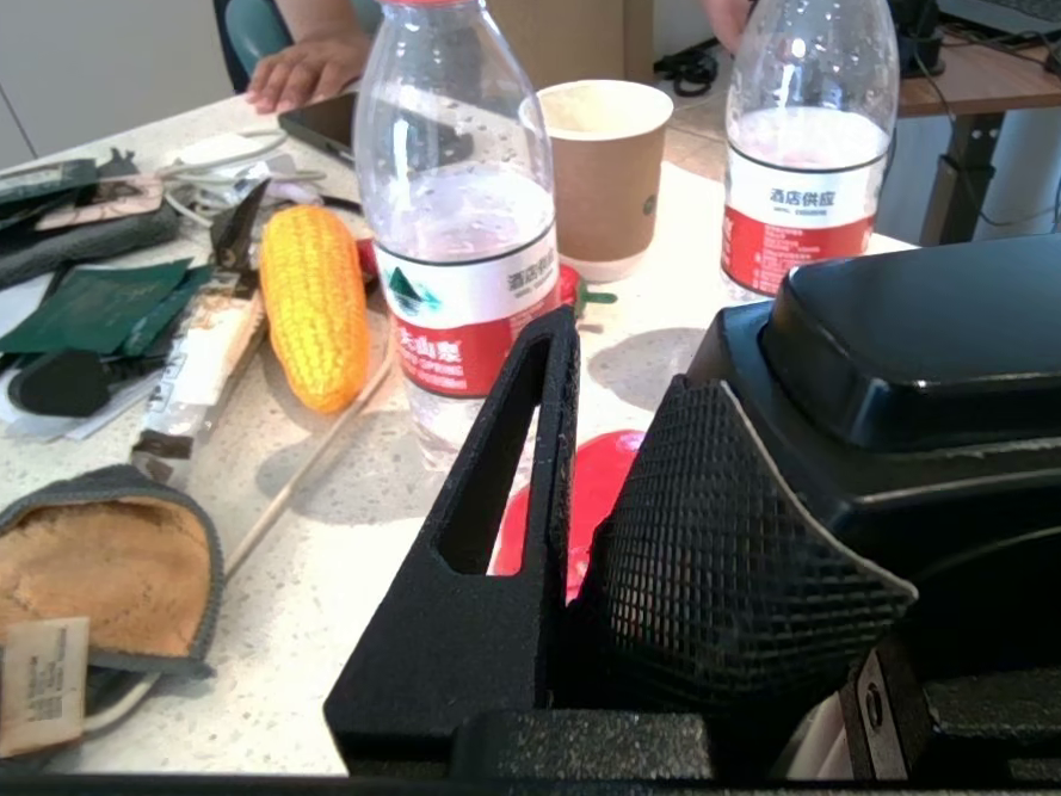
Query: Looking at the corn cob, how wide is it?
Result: A grasp on the corn cob requires a jaw opening of about 4.7 cm.
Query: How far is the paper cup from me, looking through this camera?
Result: In camera coordinates, the paper cup has a depth of 39.7 cm.
